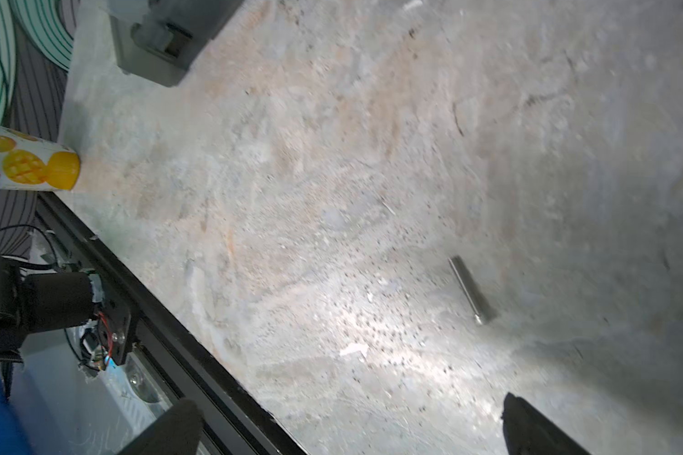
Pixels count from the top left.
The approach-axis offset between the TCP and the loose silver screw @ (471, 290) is 7.4 cm.
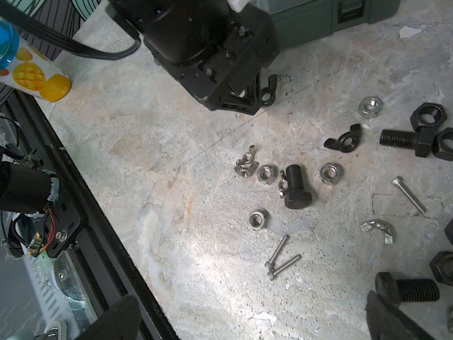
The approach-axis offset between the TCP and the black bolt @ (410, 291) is 6.3 cm.
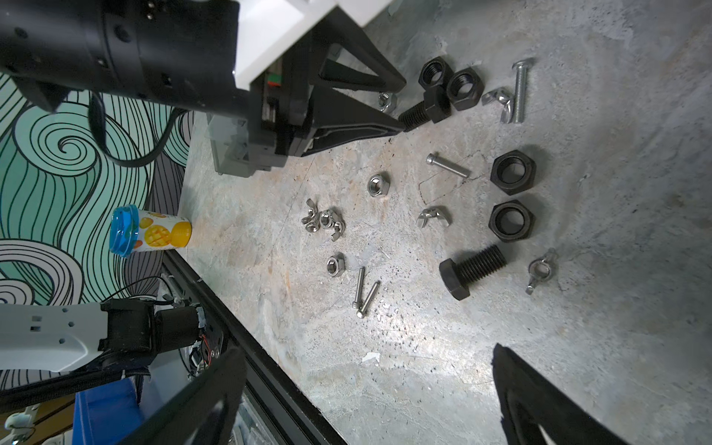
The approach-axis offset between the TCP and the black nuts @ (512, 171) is 10.4 cm.
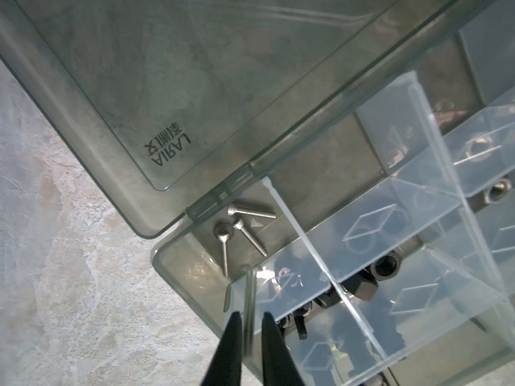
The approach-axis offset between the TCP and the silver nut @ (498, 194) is 7.7 cm.
